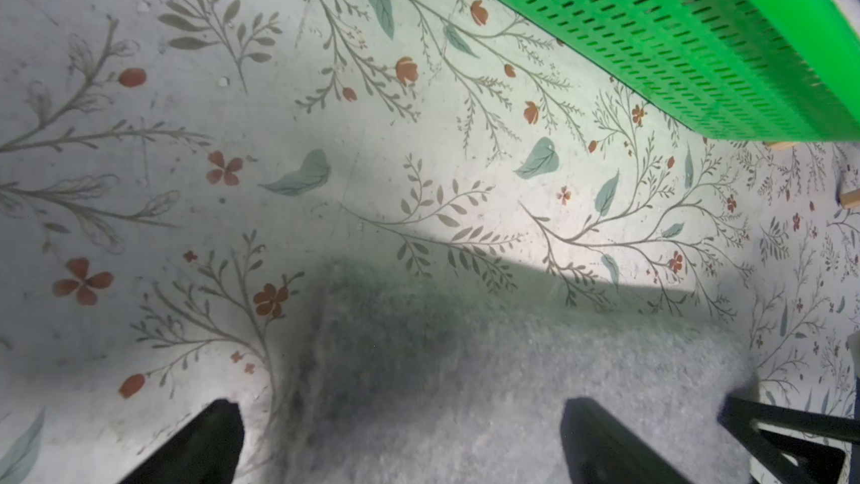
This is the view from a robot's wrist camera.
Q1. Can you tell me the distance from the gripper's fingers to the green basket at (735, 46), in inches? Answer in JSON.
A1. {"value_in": 7.5}

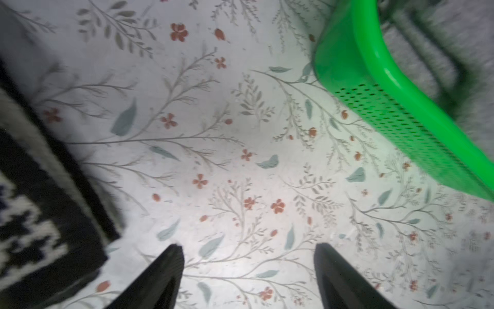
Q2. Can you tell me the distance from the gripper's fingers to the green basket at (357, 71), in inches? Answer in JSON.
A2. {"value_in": 6.2}

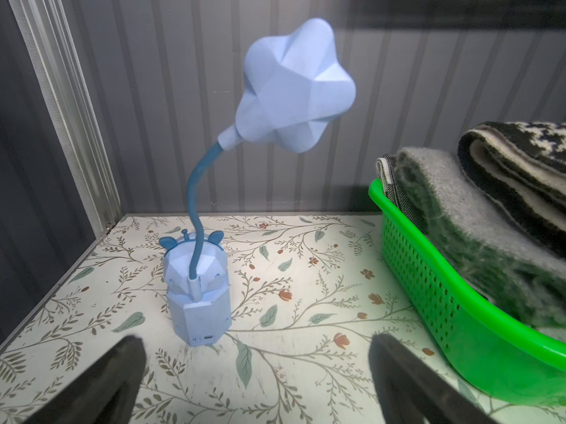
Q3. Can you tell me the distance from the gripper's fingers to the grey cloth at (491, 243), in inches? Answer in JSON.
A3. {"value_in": 8.1}

